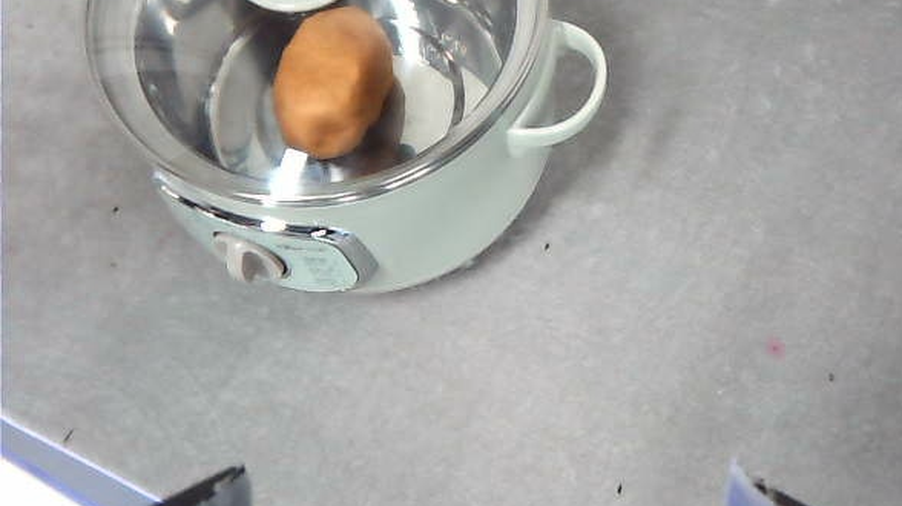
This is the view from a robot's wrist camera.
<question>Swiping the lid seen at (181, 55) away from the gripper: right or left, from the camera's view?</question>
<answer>left</answer>
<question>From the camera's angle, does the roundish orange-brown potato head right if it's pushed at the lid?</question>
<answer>no</answer>
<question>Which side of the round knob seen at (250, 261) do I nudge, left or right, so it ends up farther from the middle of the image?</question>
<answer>right</answer>
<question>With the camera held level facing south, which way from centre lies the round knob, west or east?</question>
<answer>east</answer>
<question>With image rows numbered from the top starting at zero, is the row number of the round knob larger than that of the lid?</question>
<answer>yes</answer>
